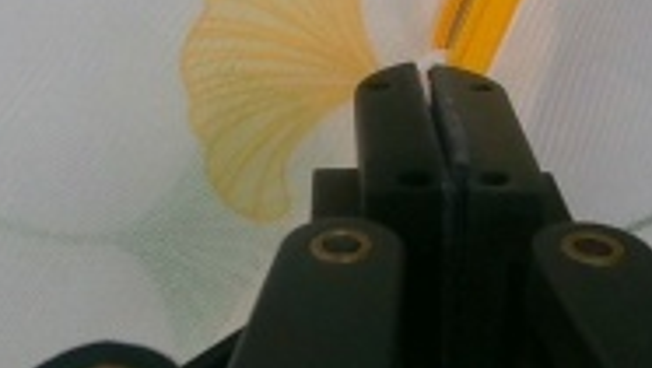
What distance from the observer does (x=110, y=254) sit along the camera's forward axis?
0.12 m

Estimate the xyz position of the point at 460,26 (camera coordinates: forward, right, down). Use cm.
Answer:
(13.0, 2.4, -2.7)

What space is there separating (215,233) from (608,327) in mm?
71

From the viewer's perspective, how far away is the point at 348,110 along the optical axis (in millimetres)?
127

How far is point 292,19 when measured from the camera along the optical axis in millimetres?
130

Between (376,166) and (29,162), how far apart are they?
0.07 m

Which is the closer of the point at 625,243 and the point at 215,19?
the point at 625,243

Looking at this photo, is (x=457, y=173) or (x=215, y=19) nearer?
(x=457, y=173)

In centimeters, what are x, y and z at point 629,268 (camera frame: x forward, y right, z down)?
(6.9, 2.8, 0.8)

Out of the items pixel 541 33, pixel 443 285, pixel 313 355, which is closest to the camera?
pixel 313 355

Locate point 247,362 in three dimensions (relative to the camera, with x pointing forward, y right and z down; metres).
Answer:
(0.060, -0.006, 0.014)

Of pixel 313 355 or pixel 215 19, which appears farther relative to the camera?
pixel 215 19

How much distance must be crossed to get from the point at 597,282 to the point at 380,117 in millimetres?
35

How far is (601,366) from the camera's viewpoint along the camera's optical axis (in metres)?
0.06

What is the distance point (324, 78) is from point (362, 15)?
0.044 ft

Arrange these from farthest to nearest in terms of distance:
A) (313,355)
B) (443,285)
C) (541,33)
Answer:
(541,33), (443,285), (313,355)

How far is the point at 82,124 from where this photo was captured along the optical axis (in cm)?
12.5

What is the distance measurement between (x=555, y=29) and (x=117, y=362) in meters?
0.10

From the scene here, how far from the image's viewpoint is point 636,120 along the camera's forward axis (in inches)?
4.97

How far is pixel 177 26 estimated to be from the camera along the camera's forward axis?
0.13 m

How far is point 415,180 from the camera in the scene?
0.269 feet

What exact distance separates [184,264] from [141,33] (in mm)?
40

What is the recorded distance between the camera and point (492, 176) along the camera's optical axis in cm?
8.0
